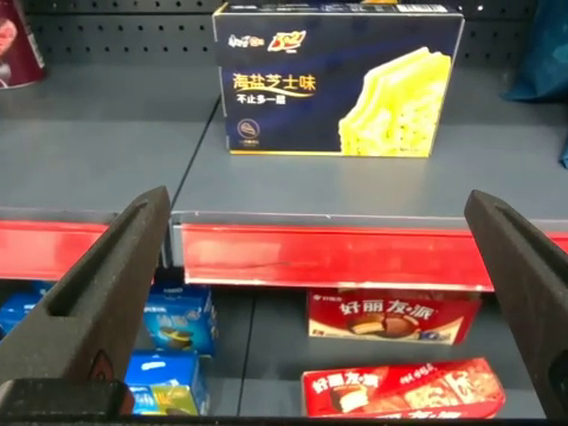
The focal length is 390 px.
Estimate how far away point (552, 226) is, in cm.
26.2
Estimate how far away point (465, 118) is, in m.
0.382
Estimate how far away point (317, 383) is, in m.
0.502
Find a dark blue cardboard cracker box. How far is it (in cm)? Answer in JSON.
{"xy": [337, 66], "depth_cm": 28.4}
